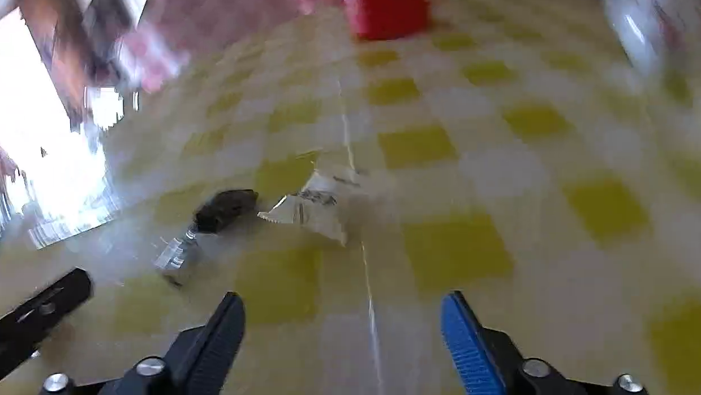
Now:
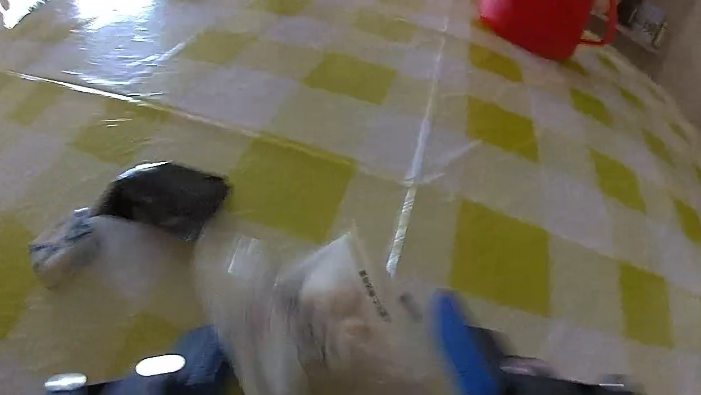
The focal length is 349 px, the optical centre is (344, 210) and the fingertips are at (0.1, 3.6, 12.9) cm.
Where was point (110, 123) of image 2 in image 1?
[169, 205]
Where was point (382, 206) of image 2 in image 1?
[339, 157]
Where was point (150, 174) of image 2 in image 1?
[213, 200]
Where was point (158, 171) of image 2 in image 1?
[217, 197]
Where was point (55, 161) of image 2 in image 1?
[144, 238]
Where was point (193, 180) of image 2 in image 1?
[238, 192]
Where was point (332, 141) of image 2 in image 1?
[300, 149]
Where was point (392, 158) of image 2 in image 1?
[335, 141]
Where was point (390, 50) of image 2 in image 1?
[309, 89]
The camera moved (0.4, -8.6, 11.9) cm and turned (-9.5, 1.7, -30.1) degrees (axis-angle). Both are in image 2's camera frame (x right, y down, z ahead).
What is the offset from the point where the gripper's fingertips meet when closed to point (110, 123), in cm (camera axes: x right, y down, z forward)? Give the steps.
In image 1: (169, 205)
Lens distortion: too large to triangulate
Depth ≈ 17.8 cm
Right of the camera ≈ -14.7 cm
Down from the camera ≈ -5.4 cm
From the fingertips = (right, down, depth) − fingertips = (-14.7, -5.4, 17.8) − (0.1, 3.6, 12.9) = (-14.8, -9.0, 4.9) cm
Between the fingers? no
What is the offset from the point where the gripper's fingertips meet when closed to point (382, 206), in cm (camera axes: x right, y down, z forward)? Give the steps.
In image 1: (339, 157)
Lens distortion: small
Corrected for the turn = (339, 157) rotated by (9.5, -1.7, 30.1) degrees = (372, 101)
Shift in y = 101 − 206 = -105 px
Pixels from centre = 101 − 210 = -109 px
Depth = (focal length × move down − pixels from centre × move ahead) / shift = (349 × (-8.6) − (-109) × 11.9) / (-105) = (-3001.4 − (-1297.1)) / (-105) = -1704.3 / (-105) = 16.2 cm
Right of the camera = (x − centre x) × depth / focal length = (382 − 344) × 16.2 / 349 = 1.8 cm
Down from the camera = (y − centre y) × depth / focal length = (206 − 210) × 16.2 / 349 = -0.2 cm
From the fingertips = (right, down, depth) − fingertips = (1.8, -0.2, 16.2) − (0.1, 3.6, 12.9) = (1.7, -3.8, 3.3) cm
Between the fingers? no
